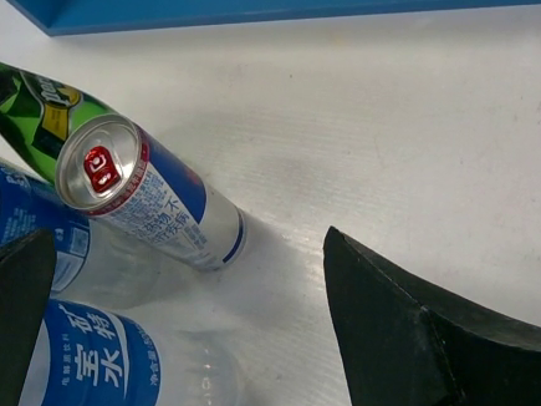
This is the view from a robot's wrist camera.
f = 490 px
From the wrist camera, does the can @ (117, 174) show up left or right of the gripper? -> left
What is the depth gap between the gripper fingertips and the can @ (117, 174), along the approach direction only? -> approx. 6.8cm
